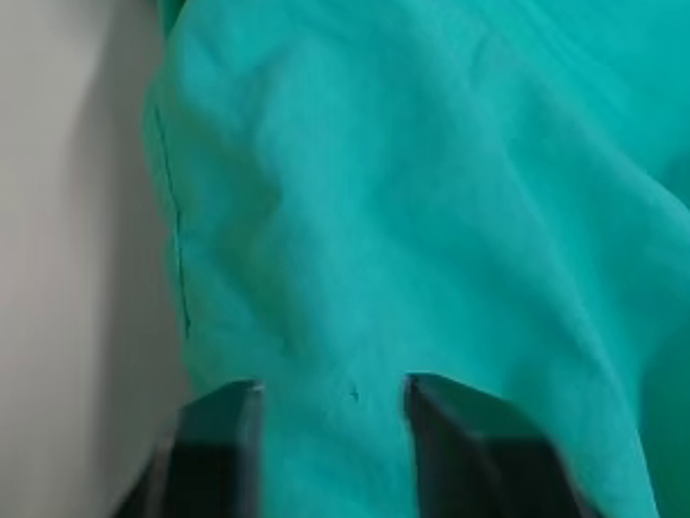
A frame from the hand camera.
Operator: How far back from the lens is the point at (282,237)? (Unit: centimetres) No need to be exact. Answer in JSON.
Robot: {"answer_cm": 15}
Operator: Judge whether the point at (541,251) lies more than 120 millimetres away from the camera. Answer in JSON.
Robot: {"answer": true}
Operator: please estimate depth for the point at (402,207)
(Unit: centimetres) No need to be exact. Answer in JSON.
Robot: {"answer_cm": 17}
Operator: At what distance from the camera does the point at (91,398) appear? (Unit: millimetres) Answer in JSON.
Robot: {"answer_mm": 156}
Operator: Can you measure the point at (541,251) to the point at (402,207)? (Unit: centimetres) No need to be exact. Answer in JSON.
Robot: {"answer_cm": 3}
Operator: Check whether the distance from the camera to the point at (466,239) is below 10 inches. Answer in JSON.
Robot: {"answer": true}
